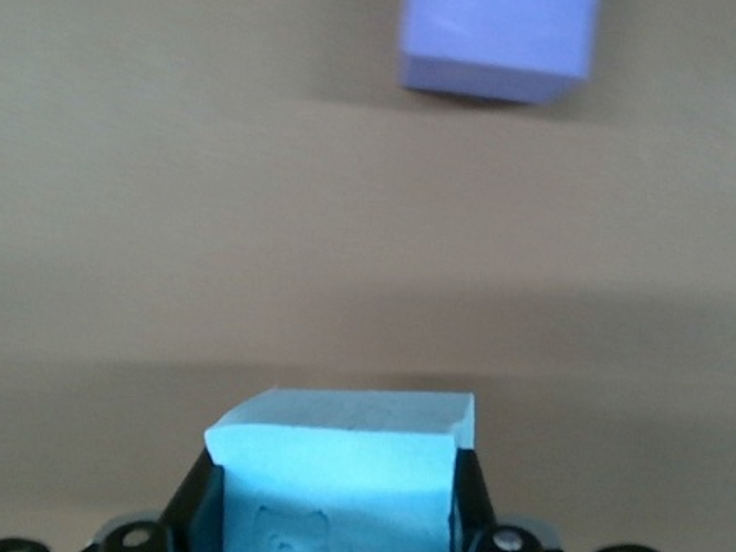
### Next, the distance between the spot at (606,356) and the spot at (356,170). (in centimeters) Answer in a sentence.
The distance of the spot at (606,356) from the spot at (356,170) is about 13.0 cm.

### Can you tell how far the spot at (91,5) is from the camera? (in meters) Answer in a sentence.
The depth of the spot at (91,5) is 0.253 m.

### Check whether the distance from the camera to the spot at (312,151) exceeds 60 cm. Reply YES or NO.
NO

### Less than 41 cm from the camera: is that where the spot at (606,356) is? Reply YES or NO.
YES

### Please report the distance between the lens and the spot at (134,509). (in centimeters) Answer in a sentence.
Looking through the camera, the spot at (134,509) is about 28.0 cm away.

